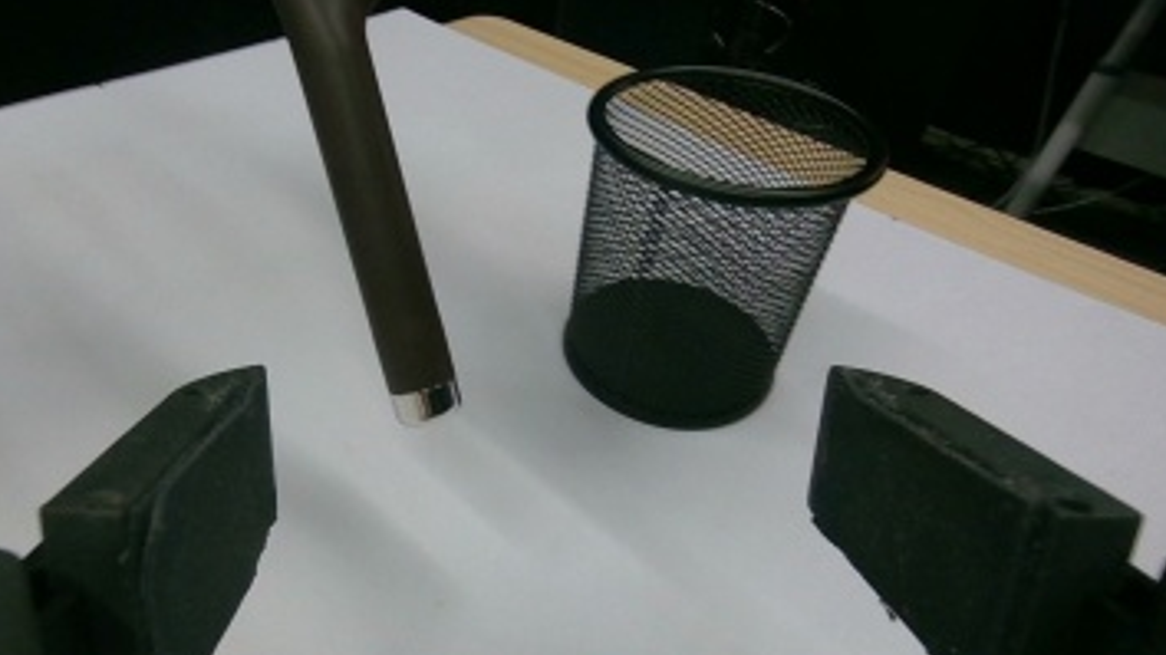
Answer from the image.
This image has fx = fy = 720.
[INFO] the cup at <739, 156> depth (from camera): 26 centimetres
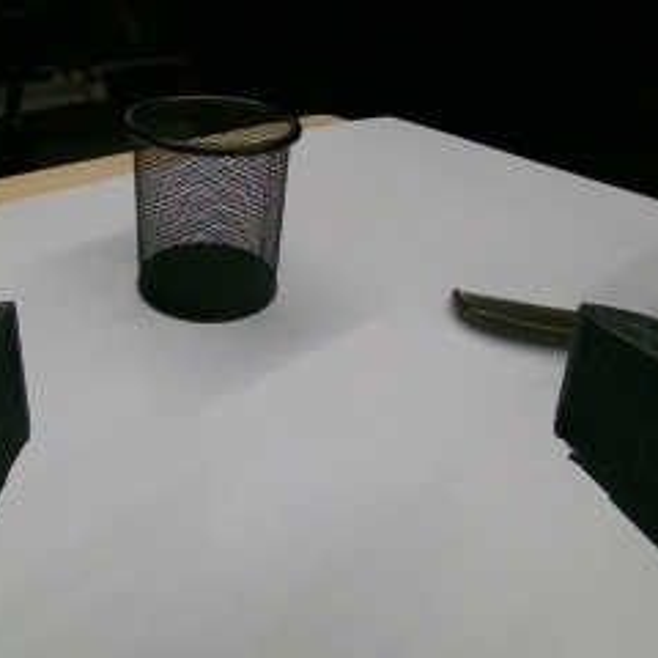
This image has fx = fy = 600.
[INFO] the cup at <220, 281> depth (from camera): 32 centimetres
